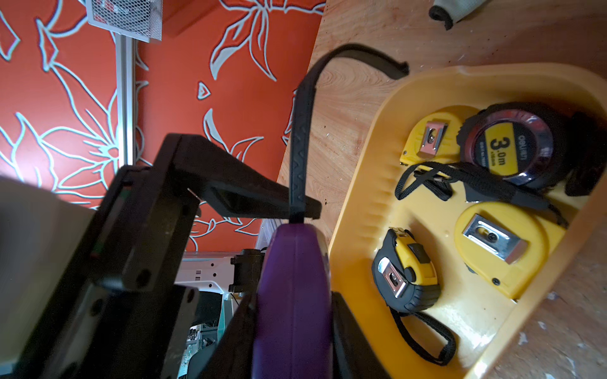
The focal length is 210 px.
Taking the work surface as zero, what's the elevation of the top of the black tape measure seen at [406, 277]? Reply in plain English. It reaches 3.9 centimetres.
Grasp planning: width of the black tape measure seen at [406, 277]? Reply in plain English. Somewhere near 5.3 centimetres.
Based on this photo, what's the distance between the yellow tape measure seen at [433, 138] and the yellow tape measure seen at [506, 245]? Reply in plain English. It's about 10.1 centimetres.
